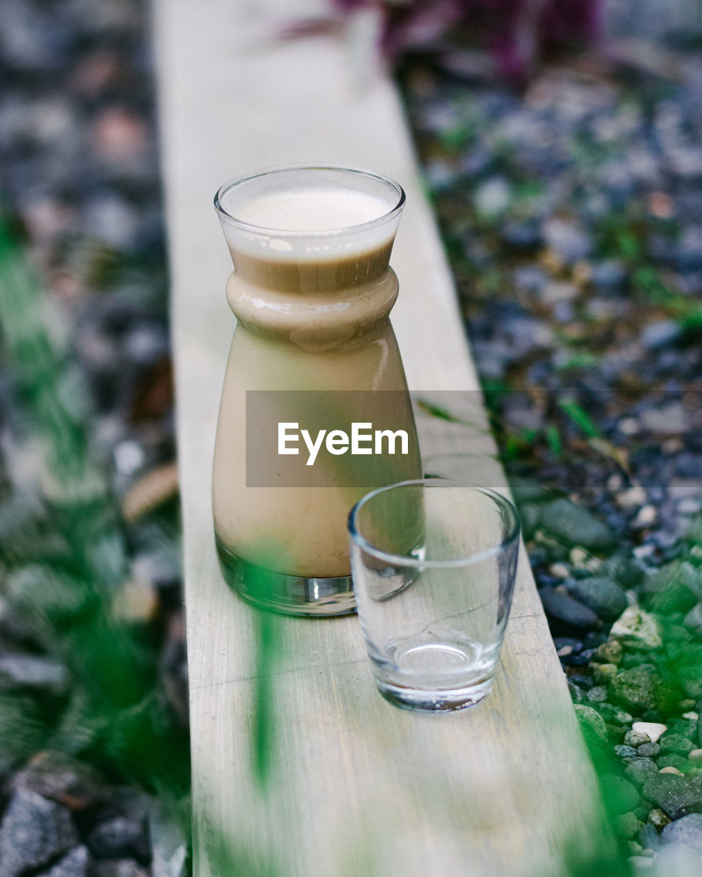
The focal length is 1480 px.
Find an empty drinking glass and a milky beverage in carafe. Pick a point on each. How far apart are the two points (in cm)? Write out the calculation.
Empty drinking glass: pixel (434, 588), depth ≈ 57.6 cm
Milky beverage in carafe: pixel (310, 349), depth ≈ 58.7 cm
Difference across the image ≈ 10.5 cm
Depth difference = 58.7 - 57.6 = 1.1 cm
Total distance = √(difference across the image² + depth difference²) = √(10.5² + 1.1²) = 10.6 cm
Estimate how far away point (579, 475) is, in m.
0.836
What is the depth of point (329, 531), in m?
0.605
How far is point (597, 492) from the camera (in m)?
0.817
